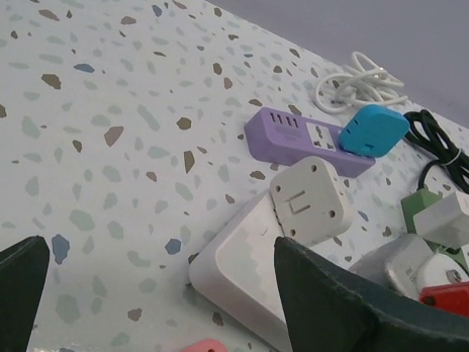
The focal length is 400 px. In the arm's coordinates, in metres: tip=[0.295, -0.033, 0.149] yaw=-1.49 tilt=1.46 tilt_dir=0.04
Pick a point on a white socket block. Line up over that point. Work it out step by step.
White socket block: pixel (459, 220)
Spot straight below the gripper: (79, 332)
Error right in the image ≈ 0.343 m
Error up in the image ≈ 0.123 m
Image right, in the arm's axes = (cos(yaw), sin(yaw)) = (cos(-1.49), sin(-1.49)) = (0.081, -0.997)
Image up, in the arm's axes = (-sin(yaw), cos(yaw)) = (0.997, 0.081)
Move = error right · image right + error up · image up = 0.343 · (0.081, -0.997) + 0.123 · (0.997, 0.081) = (0.150, -0.332) m
Goal = tip + move = (0.295, -0.033) + (0.150, -0.332) = (0.445, -0.365) m
Length of the move = √(0.150² + (-0.332)²) = 0.364 m
Lined up before the move (within 0.02 m)? 0.364 ≥ 0.02, so no
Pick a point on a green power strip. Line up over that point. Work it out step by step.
Green power strip: pixel (420, 199)
Spot straight below the gripper: (79, 332)
Error right in the image ≈ 0.375 m
Error up in the image ≈ 0.181 m
Image right, in the arm's axes = (cos(yaw), sin(yaw)) = (cos(-1.49), sin(-1.49)) = (0.081, -0.997)
Image up, in the arm's axes = (-sin(yaw), cos(yaw)) = (0.997, 0.081)
Move = error right · image right + error up · image up = 0.375 · (0.081, -0.997) + 0.181 · (0.997, 0.081) = (0.211, -0.359) m
Goal = tip + move = (0.295, -0.033) + (0.211, -0.359) = (0.506, -0.392) m
Length of the move = √(0.211² + (-0.359)²) = 0.416 m
Lined up before the move (within 0.02 m)? 0.416 ≥ 0.02, so no
